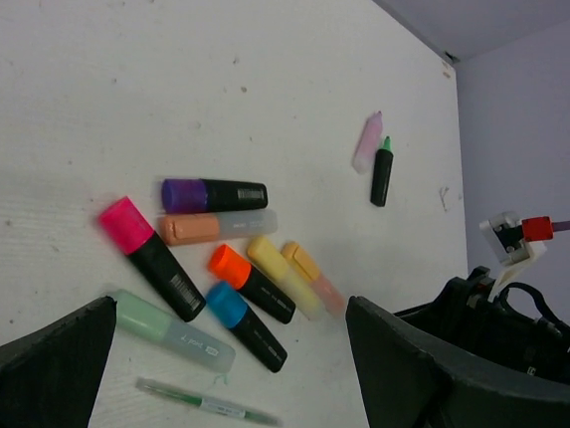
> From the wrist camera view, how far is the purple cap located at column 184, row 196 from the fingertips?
16.6 cm
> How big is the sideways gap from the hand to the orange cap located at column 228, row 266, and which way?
left by 1.5 cm
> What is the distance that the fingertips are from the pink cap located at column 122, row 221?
14.6 cm
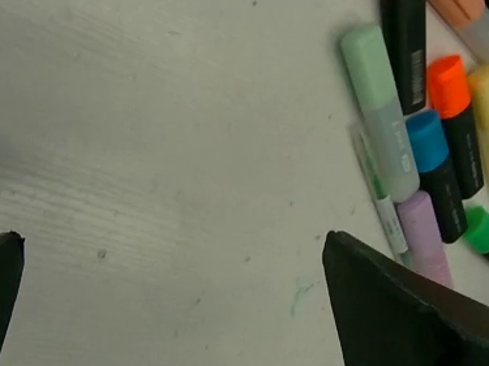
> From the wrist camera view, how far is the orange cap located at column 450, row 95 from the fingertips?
23.8 cm
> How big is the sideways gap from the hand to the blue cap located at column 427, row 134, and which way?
right by 14.4 cm
